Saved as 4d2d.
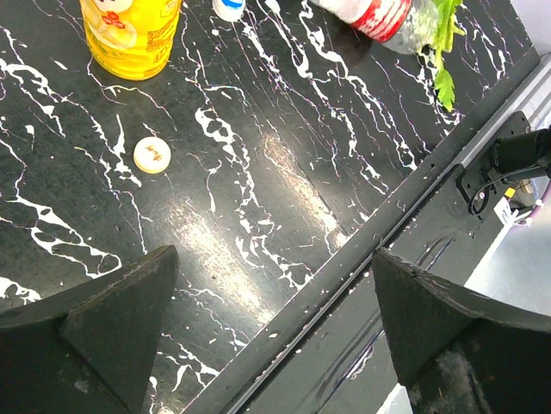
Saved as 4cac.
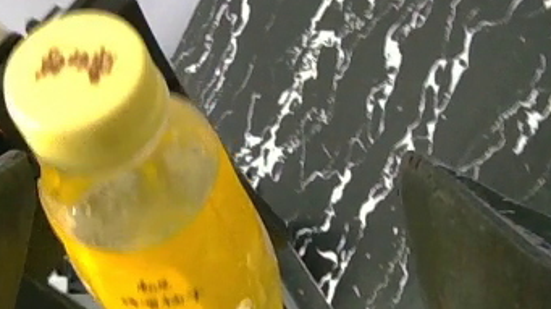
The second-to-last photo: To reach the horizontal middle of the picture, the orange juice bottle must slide right.
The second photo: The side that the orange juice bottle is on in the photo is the left.
